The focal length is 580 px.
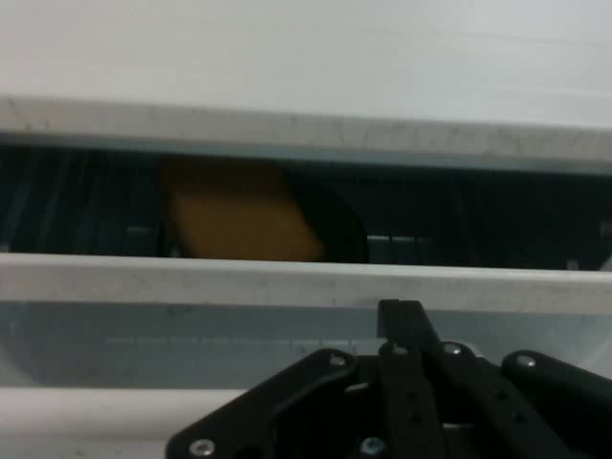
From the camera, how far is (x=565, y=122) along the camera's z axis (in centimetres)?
22.0

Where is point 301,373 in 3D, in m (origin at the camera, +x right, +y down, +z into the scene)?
(-0.001, 0.032, 0.129)

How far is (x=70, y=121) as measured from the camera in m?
0.207

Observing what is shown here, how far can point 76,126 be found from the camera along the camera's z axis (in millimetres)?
208

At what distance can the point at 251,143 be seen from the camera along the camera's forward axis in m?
0.217

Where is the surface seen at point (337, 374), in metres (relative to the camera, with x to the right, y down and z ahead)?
(0.007, 0.032, 0.129)

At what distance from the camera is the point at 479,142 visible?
0.223m

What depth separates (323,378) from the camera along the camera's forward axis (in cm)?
12.7

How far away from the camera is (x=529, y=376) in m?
0.133

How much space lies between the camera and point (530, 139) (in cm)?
22.3

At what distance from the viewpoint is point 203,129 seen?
0.694ft

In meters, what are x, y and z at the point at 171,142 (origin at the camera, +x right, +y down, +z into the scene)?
(-0.050, -0.032, 0.216)
